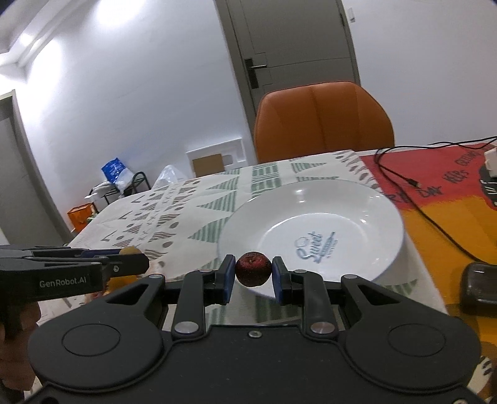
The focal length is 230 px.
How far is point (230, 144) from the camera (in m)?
1.72
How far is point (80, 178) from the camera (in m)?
1.97
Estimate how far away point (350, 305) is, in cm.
7.2
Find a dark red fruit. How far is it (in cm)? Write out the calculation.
Location: (252, 269)
Endpoints: (240, 282), (266, 256)
Apparent size = sqrt((266 - 240)**2 + (282 - 256)**2) = 37 px
Real size ~ 2.1 cm
Depth = focal length * real size / apparent size = 230 * 2.1 / 37 = 13.1 cm
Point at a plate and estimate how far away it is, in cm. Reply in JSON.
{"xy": [367, 199], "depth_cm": 26.9}
